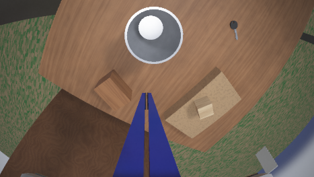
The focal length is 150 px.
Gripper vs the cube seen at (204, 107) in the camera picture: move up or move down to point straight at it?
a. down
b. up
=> a.
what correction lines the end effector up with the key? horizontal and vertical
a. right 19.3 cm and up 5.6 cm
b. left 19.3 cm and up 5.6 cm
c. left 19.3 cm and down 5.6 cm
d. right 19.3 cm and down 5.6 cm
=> a.
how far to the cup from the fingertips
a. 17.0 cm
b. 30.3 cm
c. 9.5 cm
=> a.
